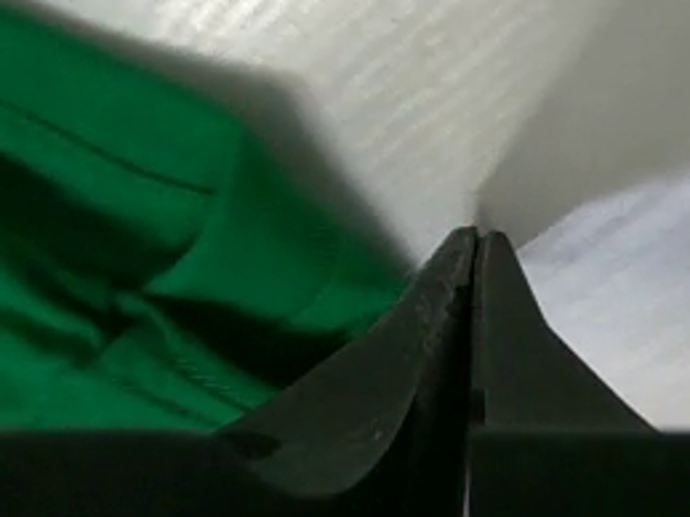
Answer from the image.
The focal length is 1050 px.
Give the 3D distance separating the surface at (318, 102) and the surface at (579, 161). 3.7 cm
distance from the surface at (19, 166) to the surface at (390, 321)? 7.8 cm
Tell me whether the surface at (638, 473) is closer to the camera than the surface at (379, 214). yes
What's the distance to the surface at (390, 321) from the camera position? 11.3 cm
